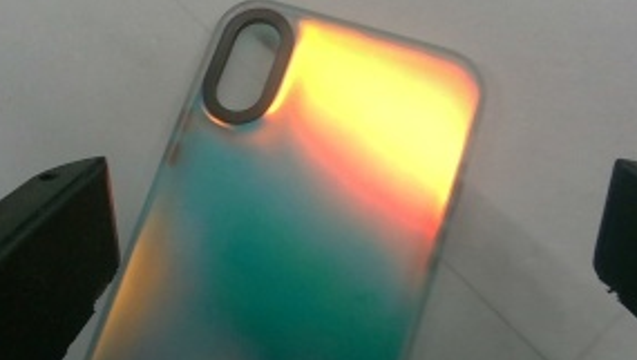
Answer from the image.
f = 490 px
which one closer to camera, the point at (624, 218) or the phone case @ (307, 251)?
The point at (624, 218).
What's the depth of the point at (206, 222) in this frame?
I'd estimate 0.132 meters.
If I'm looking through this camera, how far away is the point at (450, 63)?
The depth is 0.133 meters.
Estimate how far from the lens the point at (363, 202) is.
About 0.131 meters from the camera.
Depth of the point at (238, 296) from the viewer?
Roughly 0.130 meters from the viewpoint.
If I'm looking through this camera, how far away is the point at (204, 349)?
It's about 0.129 meters away.
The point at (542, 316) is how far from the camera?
Estimated at 0.126 meters.
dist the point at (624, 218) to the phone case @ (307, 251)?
Close to 0.073 meters.
